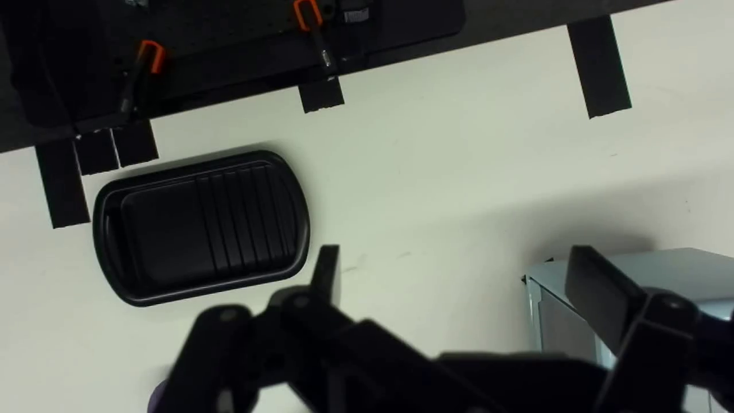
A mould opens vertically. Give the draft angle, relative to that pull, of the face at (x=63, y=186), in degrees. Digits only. 90
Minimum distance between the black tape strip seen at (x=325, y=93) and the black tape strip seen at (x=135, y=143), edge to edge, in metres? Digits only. 0.189
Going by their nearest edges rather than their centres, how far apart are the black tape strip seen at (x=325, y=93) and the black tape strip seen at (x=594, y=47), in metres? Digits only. 0.272
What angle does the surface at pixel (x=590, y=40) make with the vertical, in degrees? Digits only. 90
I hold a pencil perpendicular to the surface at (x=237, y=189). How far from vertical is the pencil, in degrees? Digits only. 0
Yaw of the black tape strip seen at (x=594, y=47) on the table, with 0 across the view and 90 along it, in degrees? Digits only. 74
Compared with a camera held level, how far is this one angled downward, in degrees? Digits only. 85
